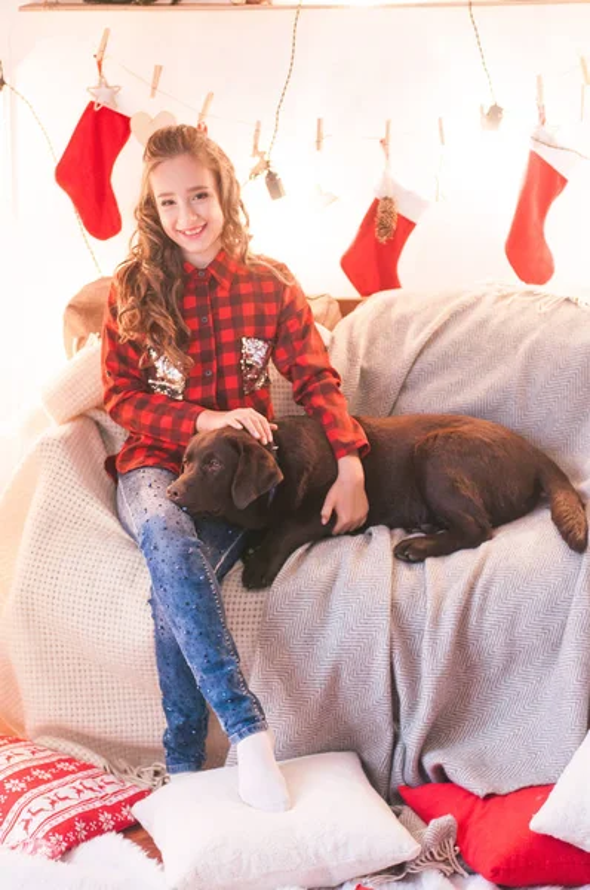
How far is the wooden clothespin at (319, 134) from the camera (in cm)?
339.8
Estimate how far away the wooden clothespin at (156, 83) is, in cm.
335.7
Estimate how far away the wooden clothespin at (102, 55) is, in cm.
332.4
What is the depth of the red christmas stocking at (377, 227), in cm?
336.9
